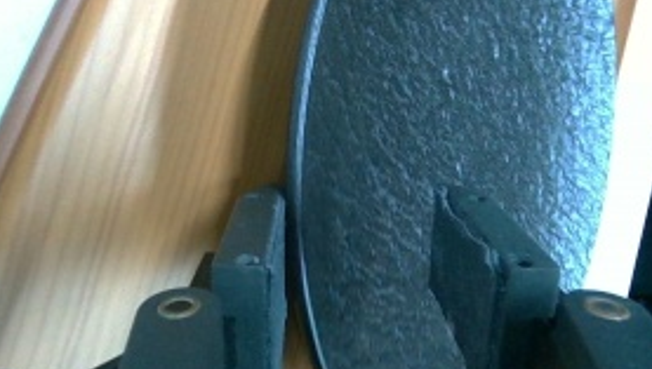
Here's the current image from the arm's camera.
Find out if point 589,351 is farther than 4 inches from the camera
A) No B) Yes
A
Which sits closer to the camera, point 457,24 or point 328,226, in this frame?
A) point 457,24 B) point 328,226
B
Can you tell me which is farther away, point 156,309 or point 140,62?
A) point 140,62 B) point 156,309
A
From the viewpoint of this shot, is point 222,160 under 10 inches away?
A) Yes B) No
A
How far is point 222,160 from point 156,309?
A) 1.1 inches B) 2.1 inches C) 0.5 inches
B
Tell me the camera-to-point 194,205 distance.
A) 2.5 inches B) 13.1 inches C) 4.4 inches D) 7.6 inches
C
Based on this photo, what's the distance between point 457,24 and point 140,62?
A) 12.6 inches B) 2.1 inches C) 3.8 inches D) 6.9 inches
C
